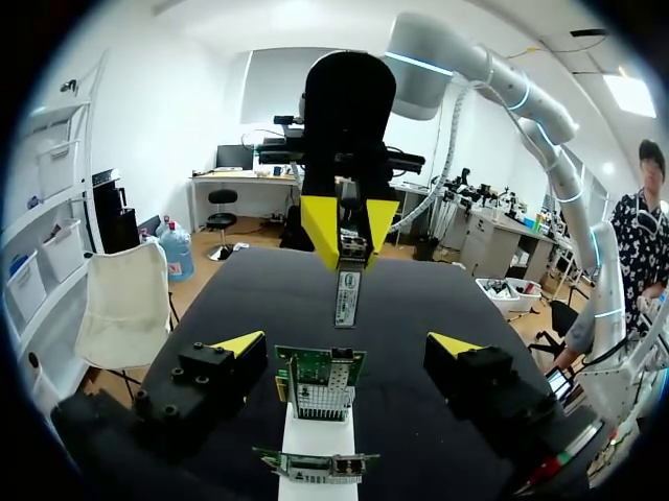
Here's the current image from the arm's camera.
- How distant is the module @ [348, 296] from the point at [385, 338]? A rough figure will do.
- ~25 centimeters
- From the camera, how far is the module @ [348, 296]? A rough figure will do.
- ~14 centimeters
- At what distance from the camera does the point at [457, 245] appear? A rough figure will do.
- ~217 centimeters
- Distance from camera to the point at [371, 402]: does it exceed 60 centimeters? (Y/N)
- N
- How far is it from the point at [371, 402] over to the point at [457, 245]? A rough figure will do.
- ~228 centimeters
